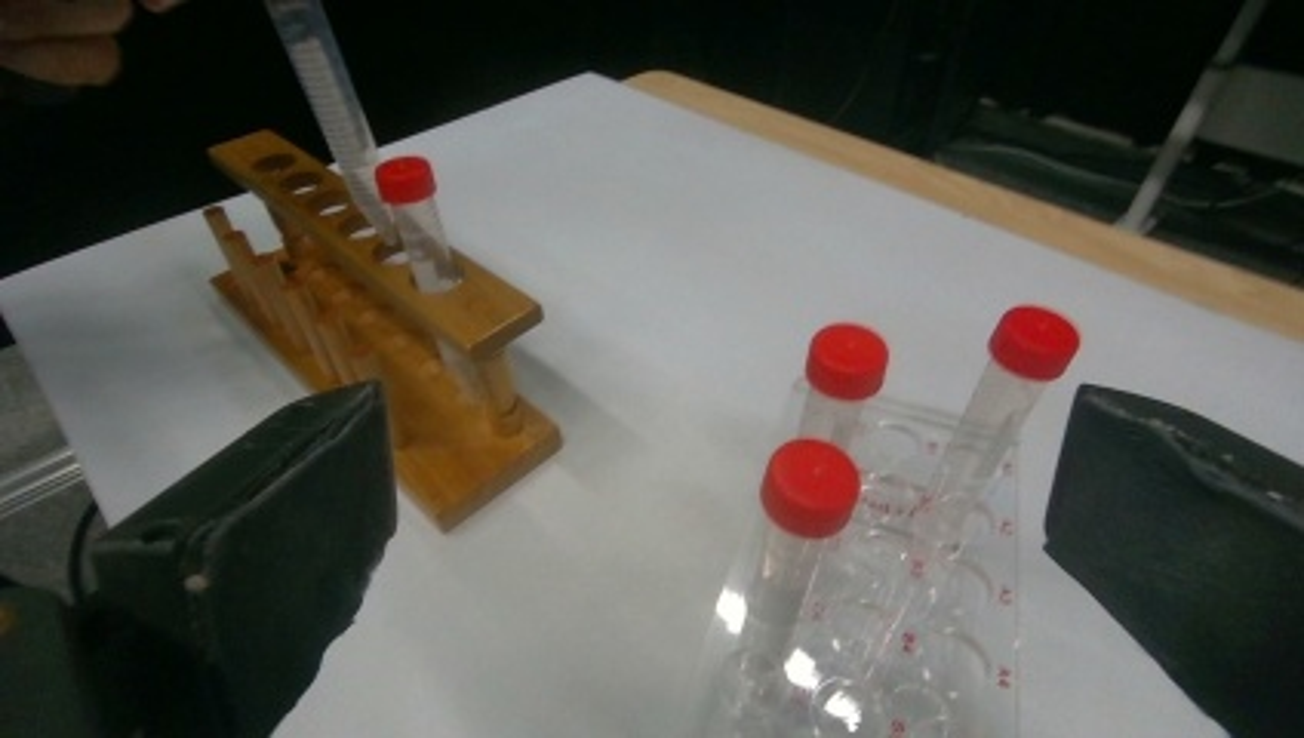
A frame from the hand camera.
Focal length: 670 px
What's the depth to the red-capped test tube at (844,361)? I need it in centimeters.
17.5 cm

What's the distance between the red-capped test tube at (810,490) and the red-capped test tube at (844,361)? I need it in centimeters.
4.5 cm

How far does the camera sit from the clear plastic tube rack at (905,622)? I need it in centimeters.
18.3 cm

